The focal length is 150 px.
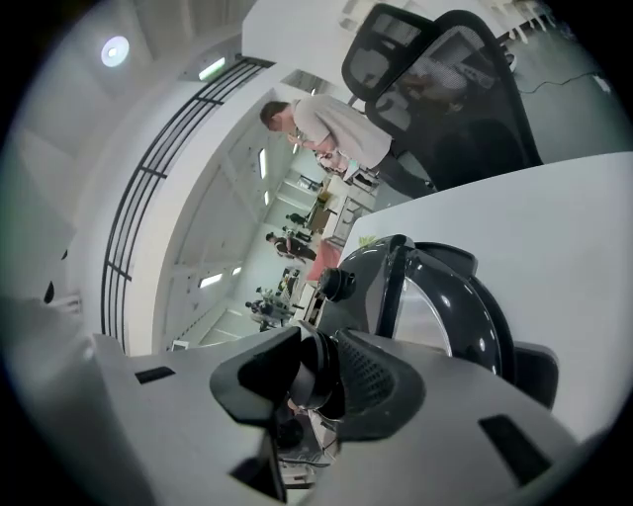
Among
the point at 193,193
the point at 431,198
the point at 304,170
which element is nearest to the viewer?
the point at 431,198

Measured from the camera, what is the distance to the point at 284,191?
4.504 metres

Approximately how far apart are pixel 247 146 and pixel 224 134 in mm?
1057

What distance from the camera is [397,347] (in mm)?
68

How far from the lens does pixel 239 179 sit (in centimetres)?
303.7

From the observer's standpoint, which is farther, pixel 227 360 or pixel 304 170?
pixel 304 170

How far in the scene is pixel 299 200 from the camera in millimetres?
4460

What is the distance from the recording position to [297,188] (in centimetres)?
445.2

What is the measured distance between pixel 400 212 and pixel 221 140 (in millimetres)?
2738

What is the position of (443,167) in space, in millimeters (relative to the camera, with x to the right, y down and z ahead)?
(516, -376, 474)

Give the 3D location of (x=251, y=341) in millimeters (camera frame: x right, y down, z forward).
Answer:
(-38, 46, 70)

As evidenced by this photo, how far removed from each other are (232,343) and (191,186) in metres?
2.690

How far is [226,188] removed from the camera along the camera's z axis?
2674 millimetres

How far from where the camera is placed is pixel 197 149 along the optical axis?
1616 mm

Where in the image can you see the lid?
[449, 317]

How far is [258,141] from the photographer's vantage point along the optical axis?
2929mm

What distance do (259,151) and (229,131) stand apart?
1.732m

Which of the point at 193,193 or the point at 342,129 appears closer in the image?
the point at 342,129
